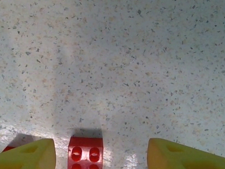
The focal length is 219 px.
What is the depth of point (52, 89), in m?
0.208
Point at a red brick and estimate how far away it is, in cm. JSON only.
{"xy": [86, 167], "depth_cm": 19.6}
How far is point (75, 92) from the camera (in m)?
0.208
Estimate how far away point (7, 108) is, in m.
0.209
